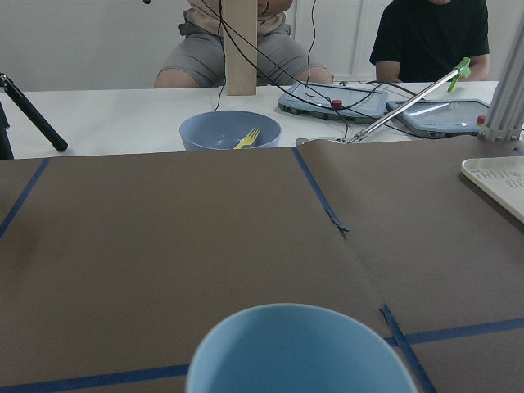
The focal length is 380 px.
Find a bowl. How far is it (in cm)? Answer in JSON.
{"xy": [219, 130], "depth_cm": 80.2}
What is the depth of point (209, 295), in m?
0.374
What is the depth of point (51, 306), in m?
0.357
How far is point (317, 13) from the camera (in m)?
2.355
